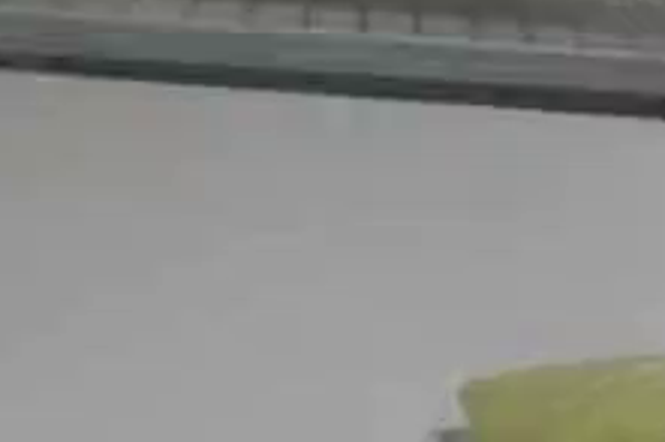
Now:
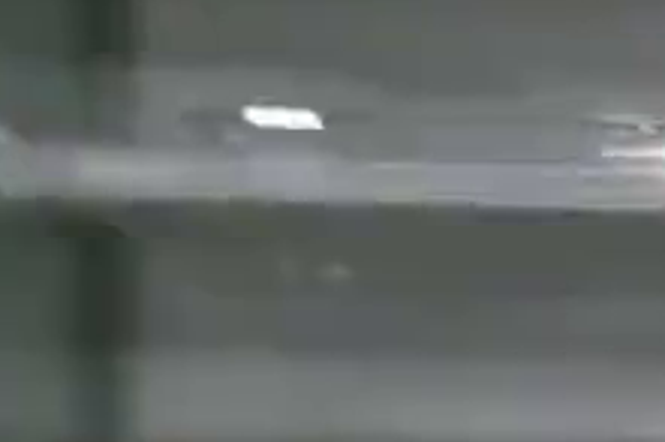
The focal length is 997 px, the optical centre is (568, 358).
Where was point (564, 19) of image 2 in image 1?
out of view
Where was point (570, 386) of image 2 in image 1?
out of view
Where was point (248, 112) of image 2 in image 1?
out of view
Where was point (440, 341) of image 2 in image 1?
out of view
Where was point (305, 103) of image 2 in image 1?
out of view
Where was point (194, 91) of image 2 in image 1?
out of view
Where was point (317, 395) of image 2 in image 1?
out of view
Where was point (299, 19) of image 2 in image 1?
out of view
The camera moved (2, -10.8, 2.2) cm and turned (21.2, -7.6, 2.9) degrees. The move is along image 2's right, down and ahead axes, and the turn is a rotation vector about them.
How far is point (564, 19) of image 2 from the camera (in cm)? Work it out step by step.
In image 1: out of view, so can't triangulate
Depth ≈ 133.3 cm
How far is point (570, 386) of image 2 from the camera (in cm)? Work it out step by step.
In image 1: out of view, so can't triangulate
Depth ≈ 136.8 cm
